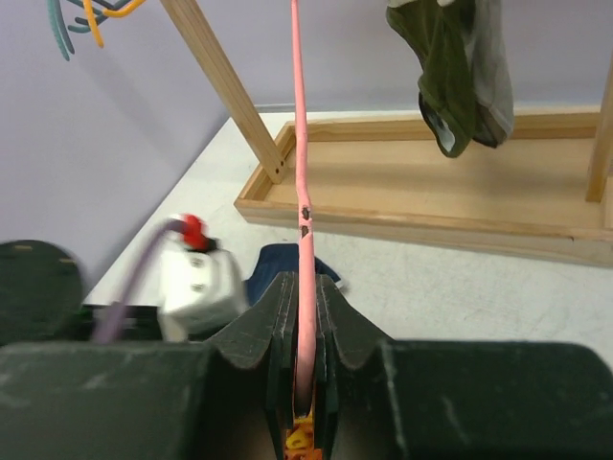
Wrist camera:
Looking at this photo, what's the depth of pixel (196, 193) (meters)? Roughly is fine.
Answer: 0.86 m
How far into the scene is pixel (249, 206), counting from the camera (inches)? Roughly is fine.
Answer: 27 in
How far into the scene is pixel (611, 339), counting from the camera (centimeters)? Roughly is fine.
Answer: 39 cm
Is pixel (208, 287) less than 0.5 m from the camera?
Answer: Yes
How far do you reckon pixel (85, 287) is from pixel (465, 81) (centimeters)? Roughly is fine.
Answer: 35 cm
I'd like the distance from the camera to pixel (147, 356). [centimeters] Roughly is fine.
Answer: 3 cm
